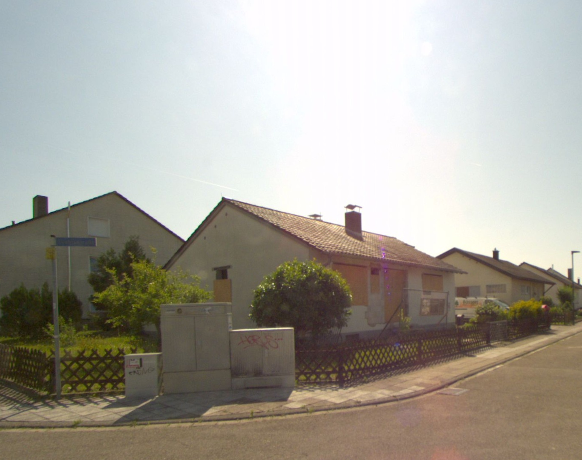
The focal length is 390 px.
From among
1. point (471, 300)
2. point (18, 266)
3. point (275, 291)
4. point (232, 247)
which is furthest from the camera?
point (18, 266)

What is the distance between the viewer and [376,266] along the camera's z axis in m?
16.4

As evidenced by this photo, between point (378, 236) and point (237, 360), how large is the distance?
18505 millimetres

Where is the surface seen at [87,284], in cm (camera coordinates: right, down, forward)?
(-1334, 404, 3092)

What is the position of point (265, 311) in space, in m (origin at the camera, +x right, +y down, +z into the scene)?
(-0.61, 2.14, 10.53)

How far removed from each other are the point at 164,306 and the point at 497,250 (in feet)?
118

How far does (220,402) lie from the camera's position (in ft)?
22.3

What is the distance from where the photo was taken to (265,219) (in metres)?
16.2

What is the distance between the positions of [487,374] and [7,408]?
30.8 feet

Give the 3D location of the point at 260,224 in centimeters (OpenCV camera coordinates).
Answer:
(-98, -15, 1572)

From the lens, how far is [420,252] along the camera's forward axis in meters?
23.0

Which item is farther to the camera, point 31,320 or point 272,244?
point 31,320

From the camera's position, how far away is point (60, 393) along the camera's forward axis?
24.8 feet

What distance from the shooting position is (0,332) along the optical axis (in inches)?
974

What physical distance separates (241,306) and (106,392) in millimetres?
8534

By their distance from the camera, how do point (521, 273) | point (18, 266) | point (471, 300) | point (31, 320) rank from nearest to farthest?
point (31, 320) < point (471, 300) < point (18, 266) < point (521, 273)

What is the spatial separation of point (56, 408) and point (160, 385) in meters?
1.75

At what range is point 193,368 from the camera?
23.4 feet

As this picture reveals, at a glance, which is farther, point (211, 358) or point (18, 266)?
point (18, 266)

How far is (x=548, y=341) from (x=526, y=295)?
19.8 metres

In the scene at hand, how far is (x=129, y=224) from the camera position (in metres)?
33.5

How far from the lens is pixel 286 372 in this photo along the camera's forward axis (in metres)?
6.98

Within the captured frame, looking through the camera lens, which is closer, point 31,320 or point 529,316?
point 529,316
